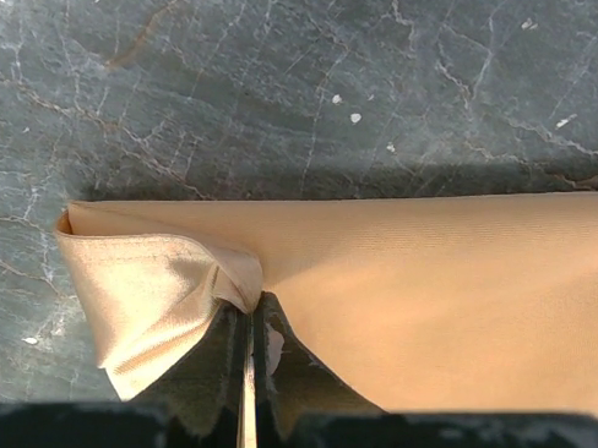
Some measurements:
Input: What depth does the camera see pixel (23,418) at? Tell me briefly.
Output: Roughly 1.3 in.
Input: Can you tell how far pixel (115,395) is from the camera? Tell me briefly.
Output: Somewhere near 7.7 in.
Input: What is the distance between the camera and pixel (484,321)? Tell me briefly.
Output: The camera is 7.2 in from pixel (484,321).
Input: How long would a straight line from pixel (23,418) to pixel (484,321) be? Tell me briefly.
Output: Roughly 6.7 in in a straight line.
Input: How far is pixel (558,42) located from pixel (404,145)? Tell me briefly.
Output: Around 1.7 in.
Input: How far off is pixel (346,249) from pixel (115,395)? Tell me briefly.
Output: Roughly 4.4 in in a straight line.
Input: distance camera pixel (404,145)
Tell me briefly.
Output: Roughly 5.7 in.
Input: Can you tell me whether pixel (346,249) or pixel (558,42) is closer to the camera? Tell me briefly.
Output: Closer: pixel (558,42)
